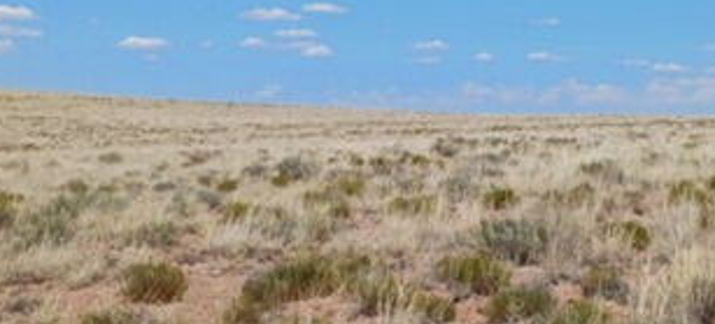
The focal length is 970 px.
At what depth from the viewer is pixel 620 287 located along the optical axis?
9116 mm

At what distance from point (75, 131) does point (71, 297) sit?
54.7 meters

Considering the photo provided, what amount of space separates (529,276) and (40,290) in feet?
16.8

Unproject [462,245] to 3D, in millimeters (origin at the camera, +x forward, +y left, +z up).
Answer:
(11609, -1272, -1005)

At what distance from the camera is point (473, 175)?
64.3 ft

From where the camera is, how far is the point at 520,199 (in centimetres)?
1577

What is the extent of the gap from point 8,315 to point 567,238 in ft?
19.7

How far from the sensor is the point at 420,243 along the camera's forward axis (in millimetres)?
11826

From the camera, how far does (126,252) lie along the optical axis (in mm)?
12456

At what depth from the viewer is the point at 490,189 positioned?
659 inches

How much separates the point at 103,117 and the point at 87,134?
2015cm

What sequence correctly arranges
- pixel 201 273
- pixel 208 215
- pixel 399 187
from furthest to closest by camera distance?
1. pixel 399 187
2. pixel 208 215
3. pixel 201 273

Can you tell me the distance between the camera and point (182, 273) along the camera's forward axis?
10.5 metres

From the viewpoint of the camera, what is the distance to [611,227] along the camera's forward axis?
12324 millimetres

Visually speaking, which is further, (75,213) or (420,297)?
(75,213)

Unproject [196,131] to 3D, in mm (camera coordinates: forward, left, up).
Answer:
(64835, 10472, 2019)

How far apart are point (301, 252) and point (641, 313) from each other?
5.05 m

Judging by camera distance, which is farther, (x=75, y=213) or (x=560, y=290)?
(x=75, y=213)

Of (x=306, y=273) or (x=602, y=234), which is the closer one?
(x=306, y=273)

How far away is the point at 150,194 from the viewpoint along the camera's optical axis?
18842mm

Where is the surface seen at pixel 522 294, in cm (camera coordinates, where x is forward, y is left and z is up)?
(840, -145, -116)

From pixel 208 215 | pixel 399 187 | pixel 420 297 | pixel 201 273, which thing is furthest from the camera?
pixel 399 187

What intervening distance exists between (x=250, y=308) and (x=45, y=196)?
1172 centimetres
